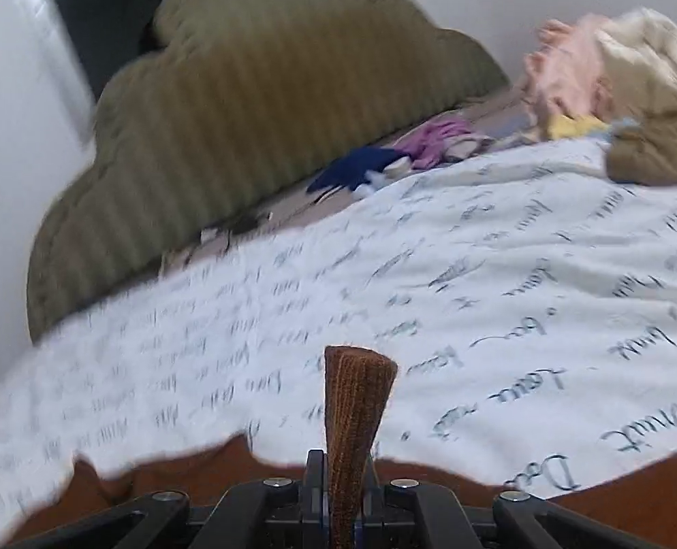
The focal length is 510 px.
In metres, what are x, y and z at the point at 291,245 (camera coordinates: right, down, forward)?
(-0.060, -0.038, 0.659)

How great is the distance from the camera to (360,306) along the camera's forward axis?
1.525 feet

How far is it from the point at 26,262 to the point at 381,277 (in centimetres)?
109.3

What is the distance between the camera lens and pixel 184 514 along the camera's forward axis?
80 millimetres

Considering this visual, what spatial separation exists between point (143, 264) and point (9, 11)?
2.899 ft

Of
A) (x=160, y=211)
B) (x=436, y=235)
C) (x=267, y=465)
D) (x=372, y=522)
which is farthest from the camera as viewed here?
(x=160, y=211)

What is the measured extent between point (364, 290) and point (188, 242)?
39.13 inches

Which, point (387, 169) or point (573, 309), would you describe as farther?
point (387, 169)

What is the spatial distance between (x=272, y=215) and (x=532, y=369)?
1.079m

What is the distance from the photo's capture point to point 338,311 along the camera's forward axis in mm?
477

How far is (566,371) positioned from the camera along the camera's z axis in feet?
0.876

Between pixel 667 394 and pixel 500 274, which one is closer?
pixel 667 394

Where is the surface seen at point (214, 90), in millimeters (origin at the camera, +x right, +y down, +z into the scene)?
(-359, -551, 1404)

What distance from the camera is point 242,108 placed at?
1456 millimetres

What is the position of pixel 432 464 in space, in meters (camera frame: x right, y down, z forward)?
(0.050, 0.099, 0.250)

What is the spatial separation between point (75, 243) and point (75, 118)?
36.4 cm

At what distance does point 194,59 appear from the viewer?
1.362 m

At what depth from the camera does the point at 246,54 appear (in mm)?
1451

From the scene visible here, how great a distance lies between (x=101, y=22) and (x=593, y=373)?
5.272 feet

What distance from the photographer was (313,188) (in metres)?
1.317

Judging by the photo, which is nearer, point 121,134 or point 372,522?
point 372,522

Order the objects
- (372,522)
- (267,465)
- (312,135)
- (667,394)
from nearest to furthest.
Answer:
(372,522) < (667,394) < (267,465) < (312,135)

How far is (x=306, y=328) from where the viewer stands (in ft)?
1.525
